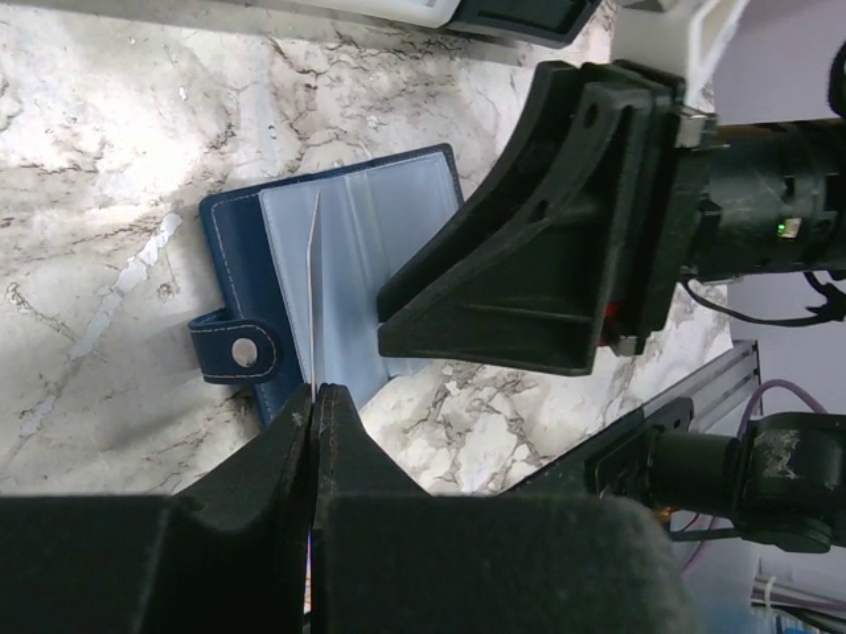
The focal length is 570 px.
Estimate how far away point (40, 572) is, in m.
0.031
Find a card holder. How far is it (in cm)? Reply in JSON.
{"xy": [391, 197], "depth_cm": 26.3}
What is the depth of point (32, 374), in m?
0.179
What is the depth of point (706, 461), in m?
0.424
